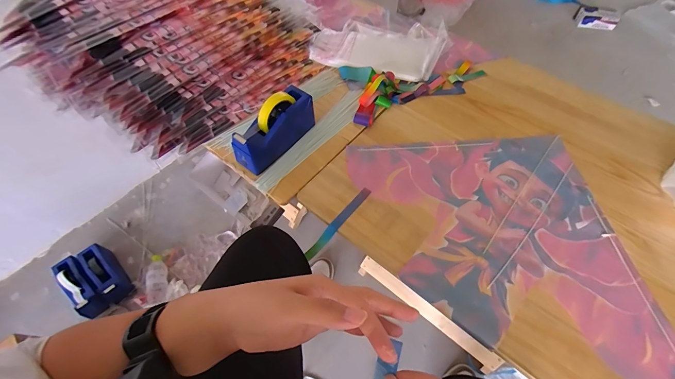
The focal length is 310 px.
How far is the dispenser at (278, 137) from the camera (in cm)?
69.2
